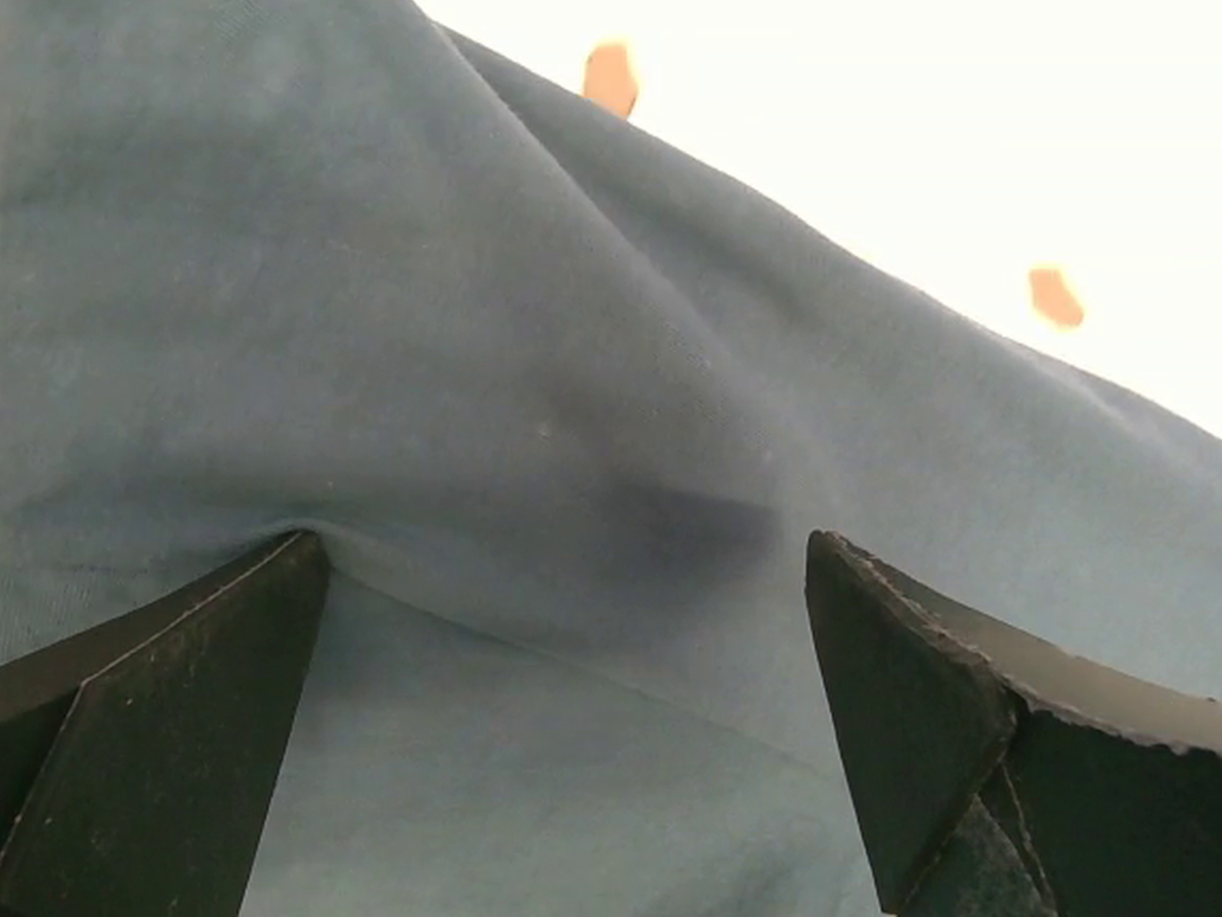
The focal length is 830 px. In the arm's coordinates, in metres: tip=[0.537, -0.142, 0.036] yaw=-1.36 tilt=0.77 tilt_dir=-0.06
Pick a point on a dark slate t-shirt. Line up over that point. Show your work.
Dark slate t-shirt: pixel (274, 261)
Going straight down, the gripper lands at: (558, 545)
Error right in the picture ≈ -0.047 m
Error up in the picture ≈ 0.050 m
Picture right, in the arm's axes = (cos(yaw), sin(yaw)) = (cos(-1.36), sin(-1.36)) = (0.209, -0.978)
Picture up, in the arm's axes = (-sin(yaw), cos(yaw)) = (0.978, 0.209)
Move = error right × picture right + error up × picture up = -0.047 × (0.209, -0.978) + 0.050 × (0.978, 0.209) = (0.039, 0.056) m
New position = tip + move = (0.537, -0.142) + (0.039, 0.056) = (0.576, -0.086) m
Length of the move = √(0.039² + 0.056²) = 0.068 m
Already lined up (within 0.02 m)? 0.068 ≥ 0.02, so no
